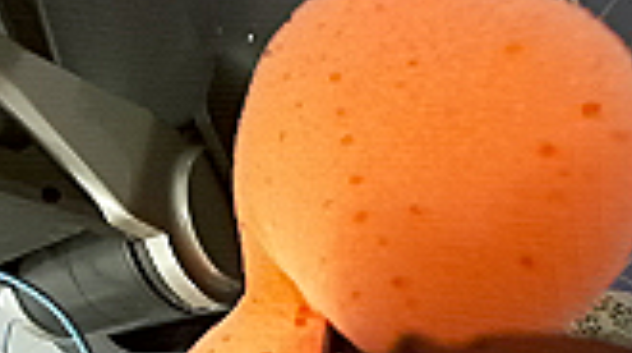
Q: depth of the point at (86, 97)
(Unit: centimetres)
A: 18.1
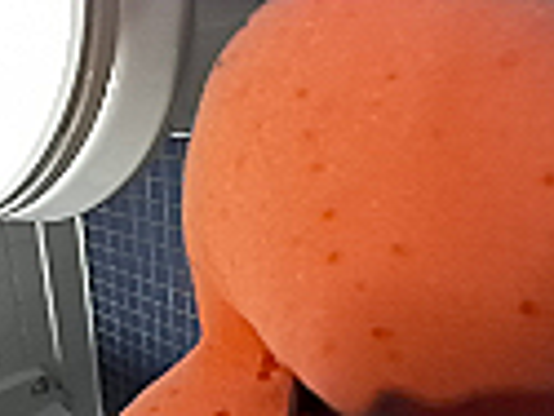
Q: depth of the blue floor at (144, 276)
(Unit: centimetres)
A: 94.3
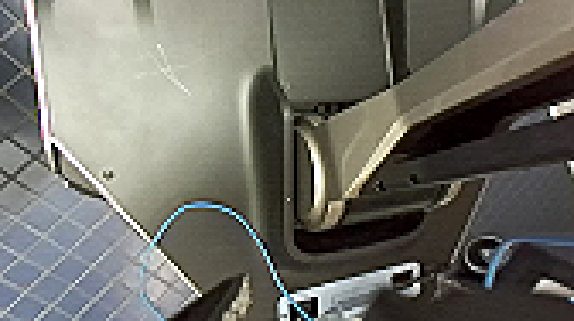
Q: depth of the blue tiled floor at (52, 257)
(Unit: centimetres)
A: 56.4
